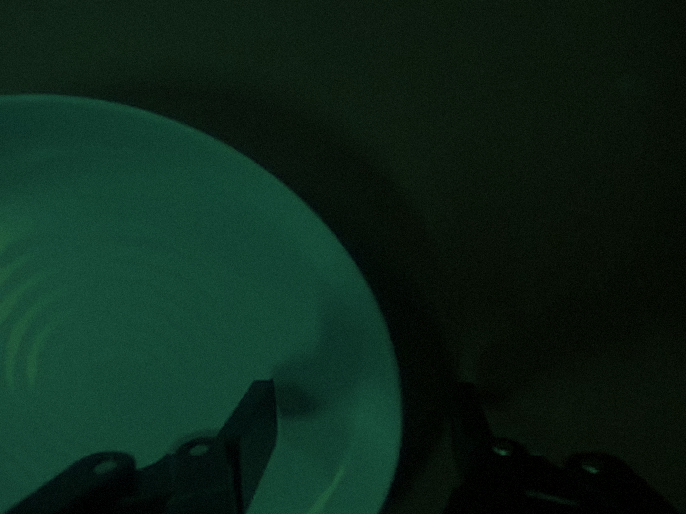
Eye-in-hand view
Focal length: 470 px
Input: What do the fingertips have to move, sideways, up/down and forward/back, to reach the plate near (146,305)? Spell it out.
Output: Seven centimetres to the left, three centimetres up, one centimetre back.
